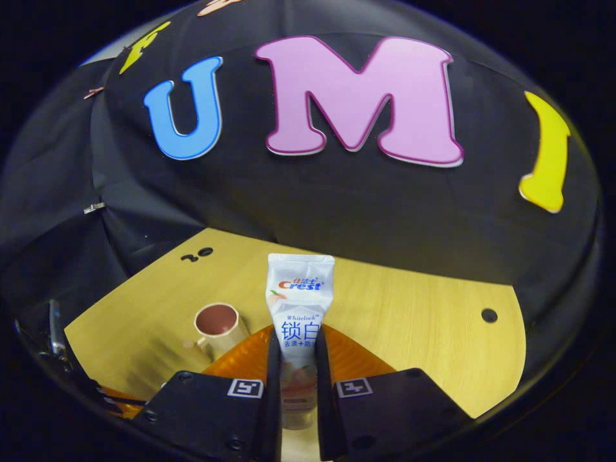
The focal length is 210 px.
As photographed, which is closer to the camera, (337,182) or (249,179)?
(337,182)

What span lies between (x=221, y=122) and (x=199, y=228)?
502 mm

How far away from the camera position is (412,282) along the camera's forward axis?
44.8 centimetres

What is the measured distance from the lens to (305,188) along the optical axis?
453 millimetres

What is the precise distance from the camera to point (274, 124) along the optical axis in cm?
36.6

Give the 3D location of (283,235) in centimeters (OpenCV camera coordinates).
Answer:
(-7.1, 1.4, 59.0)

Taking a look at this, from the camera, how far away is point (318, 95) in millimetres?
299

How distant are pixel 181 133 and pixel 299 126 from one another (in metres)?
0.353

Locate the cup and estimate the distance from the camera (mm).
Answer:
(221, 324), 308 mm

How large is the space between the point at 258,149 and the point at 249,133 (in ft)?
0.162

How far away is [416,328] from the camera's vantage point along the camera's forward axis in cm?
32.5

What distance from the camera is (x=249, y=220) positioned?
23.58 inches

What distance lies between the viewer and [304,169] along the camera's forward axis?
42.0 centimetres

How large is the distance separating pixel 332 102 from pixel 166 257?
0.700 metres

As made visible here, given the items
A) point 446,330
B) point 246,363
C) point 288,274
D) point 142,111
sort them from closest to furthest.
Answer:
point 246,363 → point 288,274 → point 446,330 → point 142,111

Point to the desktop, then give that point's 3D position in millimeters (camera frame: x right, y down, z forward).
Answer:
[423,333], at (232, 221, 310)

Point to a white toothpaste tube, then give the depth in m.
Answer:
(300, 301), 0.123 m

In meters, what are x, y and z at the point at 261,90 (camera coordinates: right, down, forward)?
(-0.085, -0.324, 0.317)

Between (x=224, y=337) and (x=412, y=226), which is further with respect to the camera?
(x=412, y=226)

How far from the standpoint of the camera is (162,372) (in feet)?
0.725
